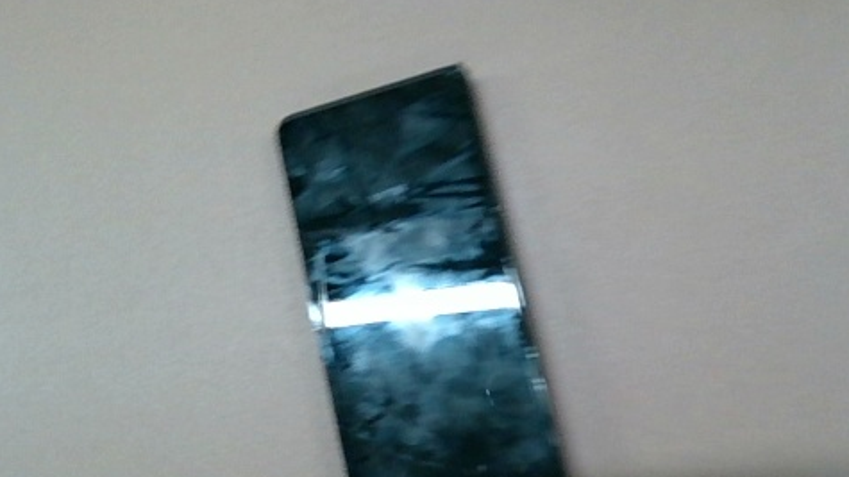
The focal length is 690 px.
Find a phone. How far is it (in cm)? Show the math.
Location: (417, 308)
Edge pixels: (318, 336), (521, 289)
Apparent size = sqrt((521 - 318)^2 + (336 - 289)^2) = 208 px
Physical size ≈ 7.2 cm
Distance = focal length * physical size / apparent size = 690 * 7.2 / 208 = 23.9 cm
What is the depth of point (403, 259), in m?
0.237
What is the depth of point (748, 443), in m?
0.227
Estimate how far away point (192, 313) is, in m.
0.256
